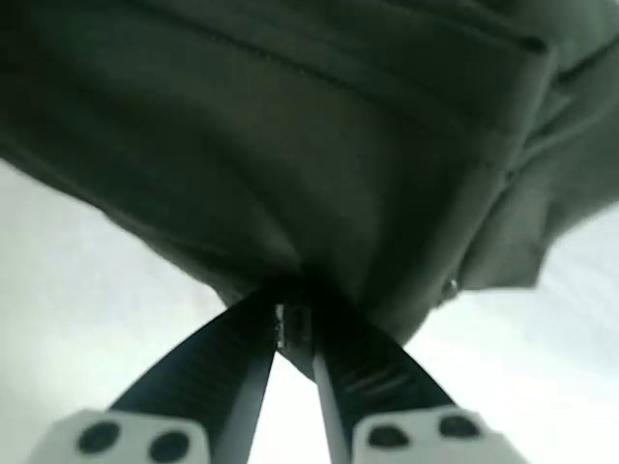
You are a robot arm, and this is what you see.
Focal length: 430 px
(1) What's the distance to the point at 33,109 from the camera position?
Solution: 114 mm.
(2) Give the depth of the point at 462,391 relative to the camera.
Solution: 148 mm.
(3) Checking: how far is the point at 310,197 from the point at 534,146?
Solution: 60 mm.
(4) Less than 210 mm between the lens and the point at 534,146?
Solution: Yes.
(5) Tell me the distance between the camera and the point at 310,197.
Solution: 122 mm.
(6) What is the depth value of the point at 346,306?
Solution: 119 mm.
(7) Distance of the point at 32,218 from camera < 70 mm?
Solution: No.
